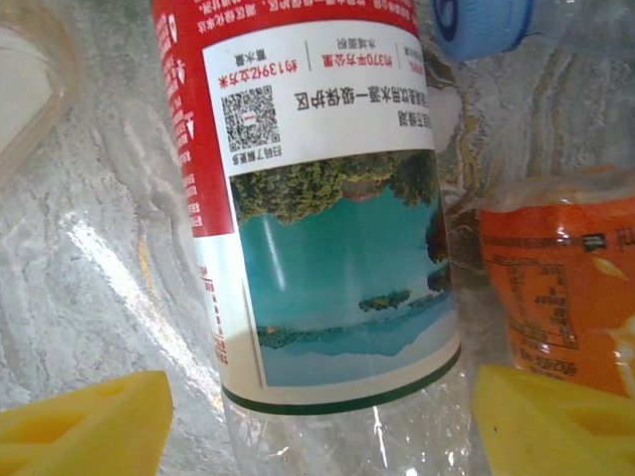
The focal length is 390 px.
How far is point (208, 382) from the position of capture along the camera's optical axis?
0.461ft

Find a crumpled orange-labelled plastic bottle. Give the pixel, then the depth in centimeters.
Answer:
(558,288), 8.9 centimeters

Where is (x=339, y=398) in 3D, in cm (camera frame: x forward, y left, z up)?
(7.6, -0.4, -3.1)

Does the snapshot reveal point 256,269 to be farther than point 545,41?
No

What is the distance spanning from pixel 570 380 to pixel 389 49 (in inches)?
3.36

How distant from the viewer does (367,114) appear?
0.237 ft

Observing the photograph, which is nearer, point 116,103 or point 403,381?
point 403,381

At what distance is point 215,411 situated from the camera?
0.464 feet

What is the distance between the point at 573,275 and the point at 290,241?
0.205 ft

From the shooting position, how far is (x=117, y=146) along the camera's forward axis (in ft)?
0.438

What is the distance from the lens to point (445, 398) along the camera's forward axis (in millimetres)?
140

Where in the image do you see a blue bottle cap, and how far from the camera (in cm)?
[478,22], 9.5 cm

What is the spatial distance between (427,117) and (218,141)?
0.144 feet

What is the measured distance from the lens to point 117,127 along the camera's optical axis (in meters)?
0.133

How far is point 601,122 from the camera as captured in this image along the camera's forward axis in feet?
0.429

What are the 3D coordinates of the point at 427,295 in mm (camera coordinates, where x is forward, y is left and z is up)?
(76, -21, -11)

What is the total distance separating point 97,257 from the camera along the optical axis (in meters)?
0.137
